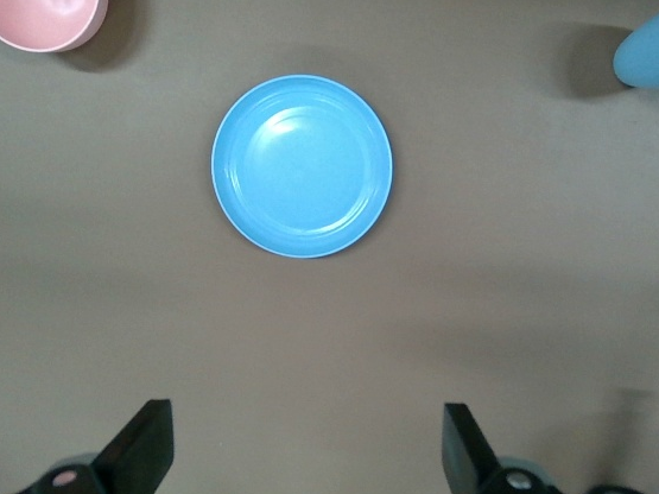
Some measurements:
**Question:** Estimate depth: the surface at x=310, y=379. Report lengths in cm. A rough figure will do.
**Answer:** The camera is 58 cm from the surface at x=310, y=379.

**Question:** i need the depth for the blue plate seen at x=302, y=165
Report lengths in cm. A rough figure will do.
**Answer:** Approximately 52 cm.

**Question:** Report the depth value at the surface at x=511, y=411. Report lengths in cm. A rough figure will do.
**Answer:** Somewhere near 57 cm.

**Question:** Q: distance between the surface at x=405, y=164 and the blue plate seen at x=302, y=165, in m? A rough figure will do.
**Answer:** Estimated: 0.12 m.

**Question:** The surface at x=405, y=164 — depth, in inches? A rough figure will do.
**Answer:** Depth: 20 in.

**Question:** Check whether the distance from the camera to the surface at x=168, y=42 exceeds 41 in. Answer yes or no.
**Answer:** no

